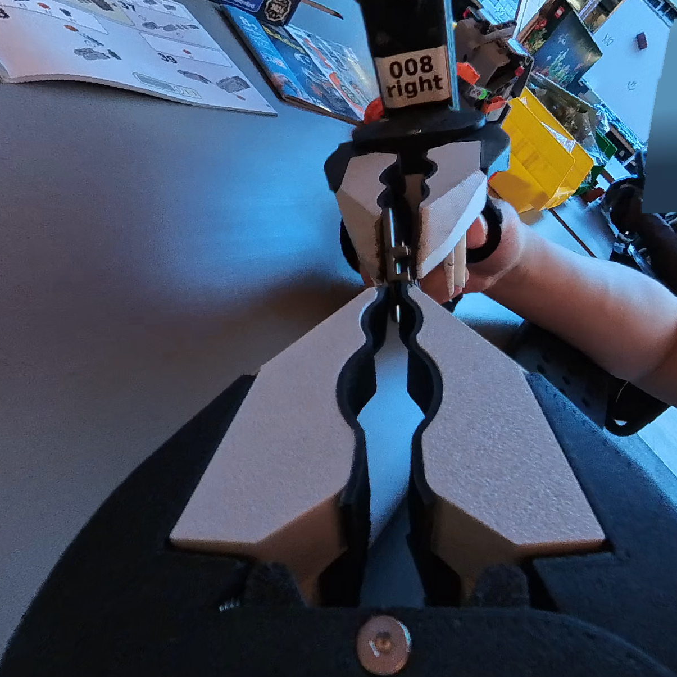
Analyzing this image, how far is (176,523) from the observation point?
0.072 meters

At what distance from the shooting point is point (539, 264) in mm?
335

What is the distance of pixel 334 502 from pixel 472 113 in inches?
9.28

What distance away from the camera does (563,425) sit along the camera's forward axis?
0.258ft

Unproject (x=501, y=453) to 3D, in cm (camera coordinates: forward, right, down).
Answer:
(7.5, 2.8, 1.9)

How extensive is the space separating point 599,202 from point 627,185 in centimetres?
8.2

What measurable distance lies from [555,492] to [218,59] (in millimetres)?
408

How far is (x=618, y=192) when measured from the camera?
116.0 centimetres

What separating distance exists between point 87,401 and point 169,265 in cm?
7.8

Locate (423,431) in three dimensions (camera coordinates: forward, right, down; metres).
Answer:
(0.081, 0.016, 0.016)

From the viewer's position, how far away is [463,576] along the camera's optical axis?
0.236 feet

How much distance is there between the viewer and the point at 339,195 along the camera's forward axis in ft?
0.637

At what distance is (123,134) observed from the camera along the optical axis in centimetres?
25.7

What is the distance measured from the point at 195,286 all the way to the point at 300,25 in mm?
482

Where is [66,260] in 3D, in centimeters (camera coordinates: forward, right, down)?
(19.5, -10.5, -3.2)

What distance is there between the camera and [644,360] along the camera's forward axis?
0.359m

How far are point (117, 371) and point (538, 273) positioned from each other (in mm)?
293

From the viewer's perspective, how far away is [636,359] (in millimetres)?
359
